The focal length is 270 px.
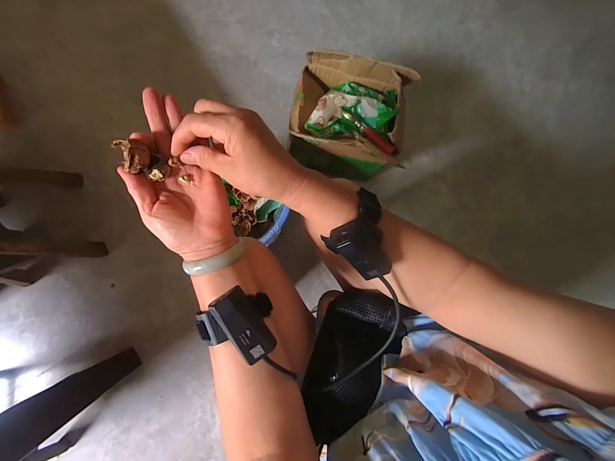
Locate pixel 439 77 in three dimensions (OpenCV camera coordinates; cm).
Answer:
(47.2, -55.1, 96.0)

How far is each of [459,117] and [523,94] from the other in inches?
14.05

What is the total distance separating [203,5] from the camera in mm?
883

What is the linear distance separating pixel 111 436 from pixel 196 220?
87.7cm

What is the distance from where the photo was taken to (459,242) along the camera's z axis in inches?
38.77

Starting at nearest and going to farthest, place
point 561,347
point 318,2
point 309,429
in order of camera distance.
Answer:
point 561,347, point 309,429, point 318,2

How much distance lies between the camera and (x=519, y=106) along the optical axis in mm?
1061

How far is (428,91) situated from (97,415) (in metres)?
1.498

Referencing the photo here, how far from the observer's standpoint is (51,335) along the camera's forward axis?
77.5cm

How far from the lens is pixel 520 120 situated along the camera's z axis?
40.77 inches

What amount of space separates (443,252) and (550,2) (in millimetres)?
1564

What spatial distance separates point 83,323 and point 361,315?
34.02 inches

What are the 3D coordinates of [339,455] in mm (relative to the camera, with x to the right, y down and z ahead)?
(35, 245, 292)

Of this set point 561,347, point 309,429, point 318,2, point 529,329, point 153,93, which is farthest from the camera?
point 318,2

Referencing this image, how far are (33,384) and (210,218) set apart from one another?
96.4 cm

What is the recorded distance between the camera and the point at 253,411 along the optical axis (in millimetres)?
268

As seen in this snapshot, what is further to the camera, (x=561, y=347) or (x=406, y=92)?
(x=406, y=92)

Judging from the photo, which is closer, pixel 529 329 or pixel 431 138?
pixel 529 329

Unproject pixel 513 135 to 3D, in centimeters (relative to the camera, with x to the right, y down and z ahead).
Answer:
(79.0, -36.3, 102.7)

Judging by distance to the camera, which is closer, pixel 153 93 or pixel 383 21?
pixel 153 93

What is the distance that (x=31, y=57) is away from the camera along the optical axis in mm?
805

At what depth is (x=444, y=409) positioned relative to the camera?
240mm

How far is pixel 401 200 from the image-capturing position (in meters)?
0.933
